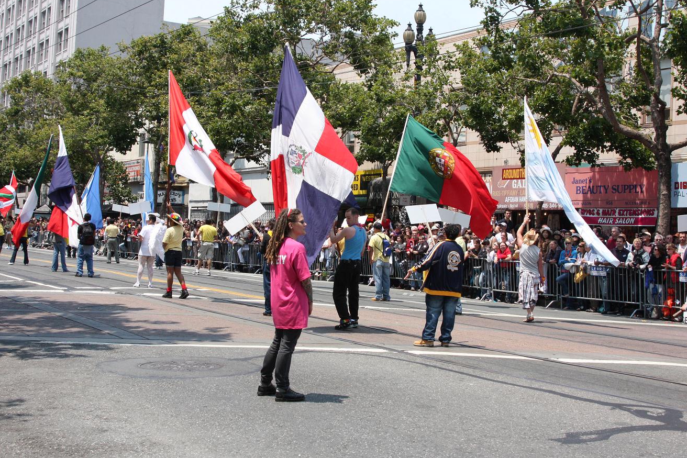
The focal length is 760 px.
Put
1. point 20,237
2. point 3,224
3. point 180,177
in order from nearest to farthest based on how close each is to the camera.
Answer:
1. point 20,237
2. point 3,224
3. point 180,177

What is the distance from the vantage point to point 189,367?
7.77 m

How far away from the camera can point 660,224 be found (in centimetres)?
1889

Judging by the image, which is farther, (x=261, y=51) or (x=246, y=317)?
(x=261, y=51)

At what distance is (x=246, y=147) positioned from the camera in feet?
111

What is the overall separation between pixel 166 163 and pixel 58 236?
78.1ft

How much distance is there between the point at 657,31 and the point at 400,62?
15.0 meters

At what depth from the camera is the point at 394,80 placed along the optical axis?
29303 millimetres

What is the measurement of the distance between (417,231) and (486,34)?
12.1 m

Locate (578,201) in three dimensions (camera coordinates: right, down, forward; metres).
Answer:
(8.17, -0.96, 26.61)

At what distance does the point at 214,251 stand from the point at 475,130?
11.3 meters

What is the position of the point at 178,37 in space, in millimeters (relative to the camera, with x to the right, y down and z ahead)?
(-8660, -10078, 40205)

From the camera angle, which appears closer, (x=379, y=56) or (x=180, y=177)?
(x=379, y=56)

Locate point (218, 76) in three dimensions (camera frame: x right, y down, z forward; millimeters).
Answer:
(-5309, -6450, 32366)

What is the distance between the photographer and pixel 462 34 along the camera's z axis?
3201cm

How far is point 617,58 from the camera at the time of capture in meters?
19.4

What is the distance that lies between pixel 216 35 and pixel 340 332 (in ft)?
77.1

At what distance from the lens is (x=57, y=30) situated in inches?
2752

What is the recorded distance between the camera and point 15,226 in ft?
83.3

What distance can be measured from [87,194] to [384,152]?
11.7 m

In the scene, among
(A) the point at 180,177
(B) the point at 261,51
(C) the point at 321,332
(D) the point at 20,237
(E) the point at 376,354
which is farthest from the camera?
(A) the point at 180,177

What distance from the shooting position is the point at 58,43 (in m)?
69.3

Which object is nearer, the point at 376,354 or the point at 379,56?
the point at 376,354
